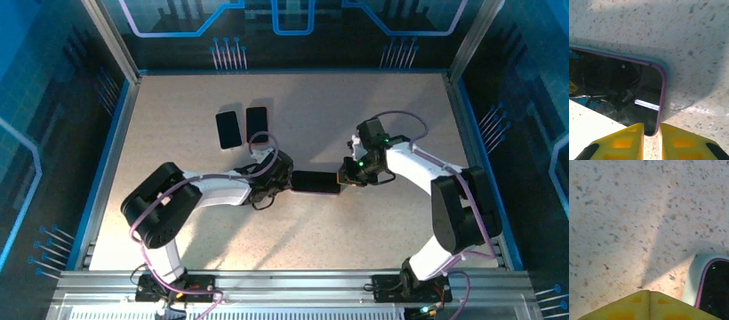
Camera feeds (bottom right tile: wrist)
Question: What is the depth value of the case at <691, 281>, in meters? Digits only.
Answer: 0.108

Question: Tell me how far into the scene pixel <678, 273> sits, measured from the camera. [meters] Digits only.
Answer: 0.113

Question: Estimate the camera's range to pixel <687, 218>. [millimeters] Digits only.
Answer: 116

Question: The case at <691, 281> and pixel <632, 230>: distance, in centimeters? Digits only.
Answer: 4.4

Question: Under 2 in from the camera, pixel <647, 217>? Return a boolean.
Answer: false

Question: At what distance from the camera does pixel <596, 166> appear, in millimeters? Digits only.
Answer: 95

